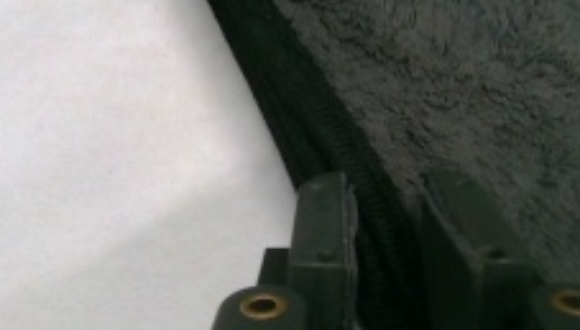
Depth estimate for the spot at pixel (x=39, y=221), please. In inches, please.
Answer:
4.6 in.
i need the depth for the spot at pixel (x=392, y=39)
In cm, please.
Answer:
14.3 cm.
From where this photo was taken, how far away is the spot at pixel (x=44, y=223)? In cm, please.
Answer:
11.8 cm.
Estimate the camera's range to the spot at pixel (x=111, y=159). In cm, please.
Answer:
12.5 cm.
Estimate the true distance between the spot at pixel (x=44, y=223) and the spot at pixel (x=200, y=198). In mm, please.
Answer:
32 mm.
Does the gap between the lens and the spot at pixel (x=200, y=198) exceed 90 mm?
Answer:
Yes.
